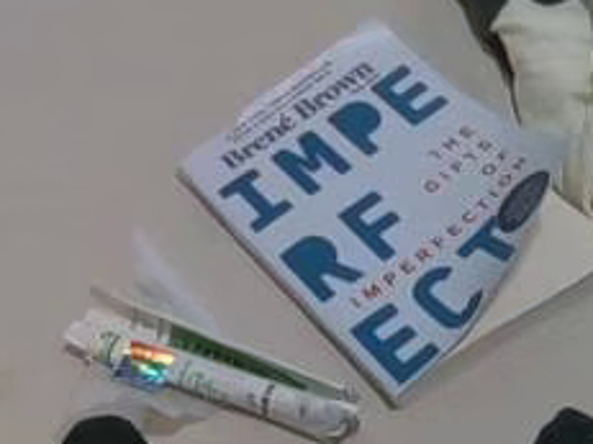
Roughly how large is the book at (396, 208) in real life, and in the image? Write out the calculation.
Real size ≈ 14.2 cm
Opposite edges: (290, 294), (509, 119)
Apparent size = √((509 - 290)² + (294 - 119)²) = 280 px
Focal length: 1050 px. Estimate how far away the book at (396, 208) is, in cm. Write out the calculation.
Depth = focal length × real size / apparent size = 1050 × 14.2 / 280 = 53.2 cm
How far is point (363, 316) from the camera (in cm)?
48.3
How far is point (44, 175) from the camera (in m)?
0.585
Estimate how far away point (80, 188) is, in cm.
57.6
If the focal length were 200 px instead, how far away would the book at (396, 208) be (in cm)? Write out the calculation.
Depth = focal length × real size / apparent size = 200 × 14.2 / 280 = 10.1 cm
